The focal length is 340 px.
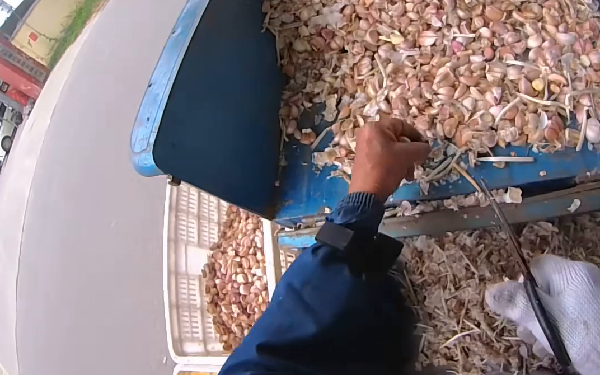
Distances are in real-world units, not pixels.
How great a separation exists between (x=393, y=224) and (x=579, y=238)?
47.9cm

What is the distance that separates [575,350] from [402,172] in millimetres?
262

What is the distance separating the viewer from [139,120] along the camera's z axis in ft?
1.589

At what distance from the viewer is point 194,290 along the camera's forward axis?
0.910 m

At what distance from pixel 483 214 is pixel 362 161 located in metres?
0.178

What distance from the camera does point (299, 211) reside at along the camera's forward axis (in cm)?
56.2

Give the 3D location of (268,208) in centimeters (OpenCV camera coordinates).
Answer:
(-5.6, 3.6, 59.9)

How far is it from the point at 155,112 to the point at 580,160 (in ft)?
1.872

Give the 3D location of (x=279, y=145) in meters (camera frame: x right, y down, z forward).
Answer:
(-0.038, -0.077, 0.637)

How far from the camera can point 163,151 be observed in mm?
430

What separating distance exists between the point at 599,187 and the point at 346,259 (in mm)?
329

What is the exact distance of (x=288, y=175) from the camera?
0.607 meters

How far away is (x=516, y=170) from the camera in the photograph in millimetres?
374

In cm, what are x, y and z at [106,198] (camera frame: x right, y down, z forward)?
(-129.9, 5.8, 202.3)

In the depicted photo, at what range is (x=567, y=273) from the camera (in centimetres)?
18.9

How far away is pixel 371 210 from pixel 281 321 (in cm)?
14.5

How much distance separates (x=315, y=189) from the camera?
55.7cm

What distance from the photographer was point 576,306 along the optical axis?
6.58 inches
